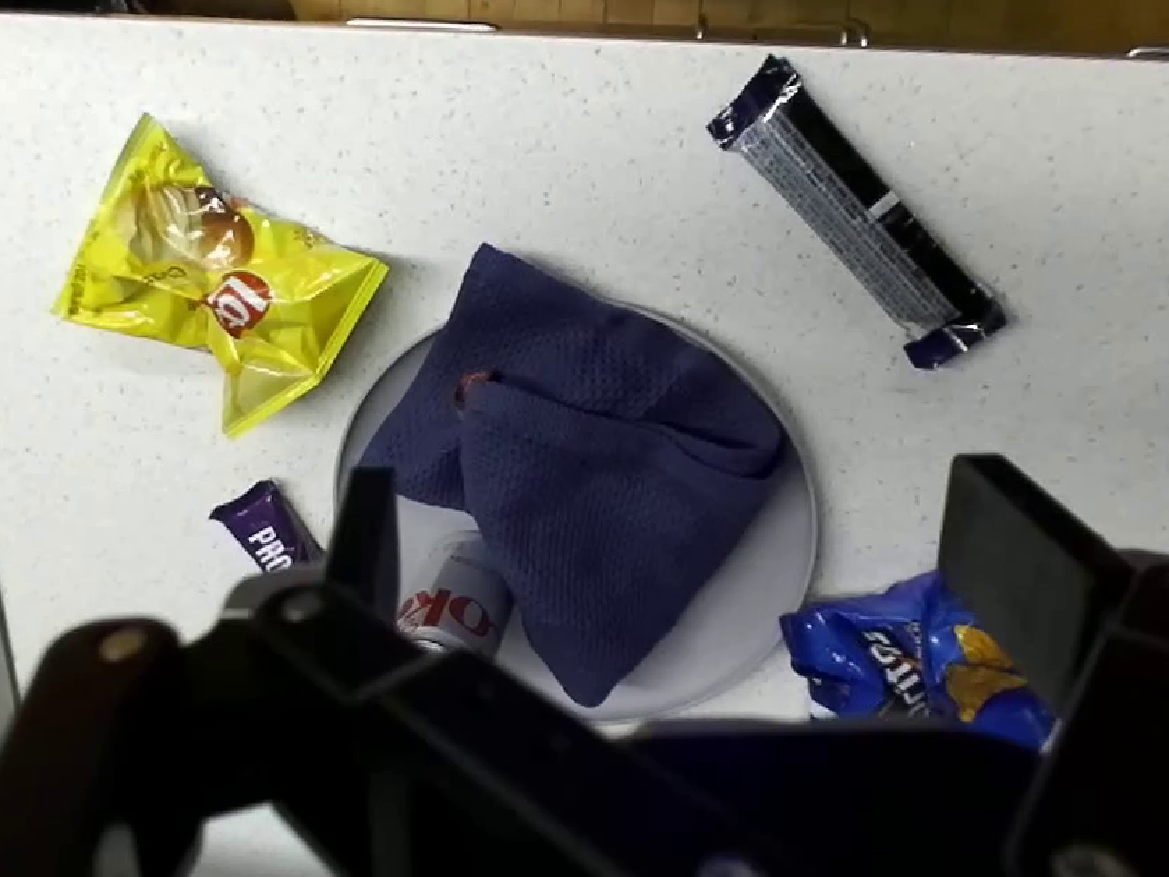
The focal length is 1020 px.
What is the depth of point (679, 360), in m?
0.51
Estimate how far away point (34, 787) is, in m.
0.09
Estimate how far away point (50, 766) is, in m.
0.09
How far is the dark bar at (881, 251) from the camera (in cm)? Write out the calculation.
True size ≈ 16.1 cm
Edge pixels: (742, 90), (966, 350)
Size in pixels = sqrt((966 - 742)^2 + (350 - 90)^2) = 343 px
Distance = focal length * true size / size in pixels = 1020 * 16.1 / 343 = 47.9 cm
